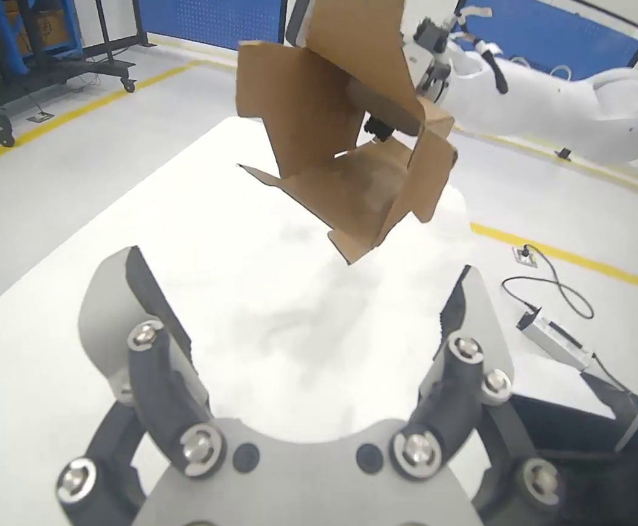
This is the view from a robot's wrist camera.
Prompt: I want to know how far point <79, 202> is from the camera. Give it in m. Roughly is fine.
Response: 1.23 m

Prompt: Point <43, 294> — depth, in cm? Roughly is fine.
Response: 31 cm

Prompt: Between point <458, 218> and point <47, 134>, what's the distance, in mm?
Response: 2179 mm

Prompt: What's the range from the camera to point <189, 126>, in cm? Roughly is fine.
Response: 185 cm

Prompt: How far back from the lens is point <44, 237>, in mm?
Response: 1077 mm

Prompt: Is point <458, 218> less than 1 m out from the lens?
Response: Yes

